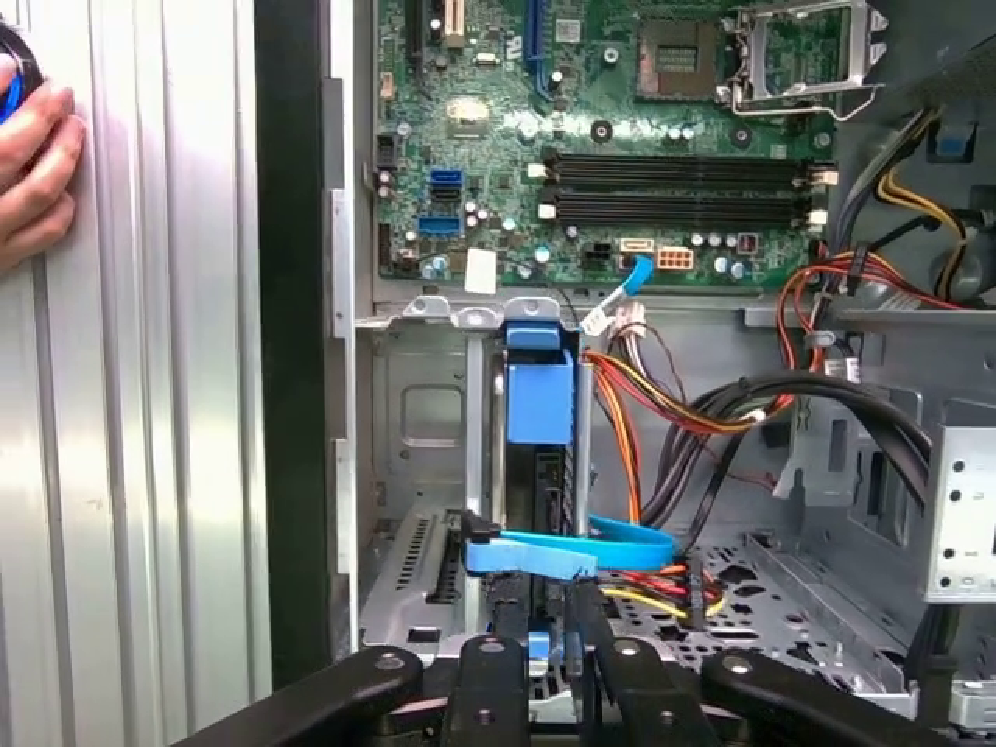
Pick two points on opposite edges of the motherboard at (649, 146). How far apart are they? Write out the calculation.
True size ≈ 25.1 cm
Opposite edges: (377, 146), (831, 146)
Size in pixels = 831 - 377 = 454 px
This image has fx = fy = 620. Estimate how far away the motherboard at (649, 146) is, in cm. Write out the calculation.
Distance from the camera = focal length * true size / size in pixels = 620 * 25.1 / 454 = 34.3 cm
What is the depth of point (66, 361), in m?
0.368
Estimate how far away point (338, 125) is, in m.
0.186
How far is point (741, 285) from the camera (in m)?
0.351
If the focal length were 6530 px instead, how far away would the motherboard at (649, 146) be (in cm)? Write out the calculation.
Distance from the camera = focal length * true size / size in pixels = 6530 * 25.1 / 454 = 361.0 cm
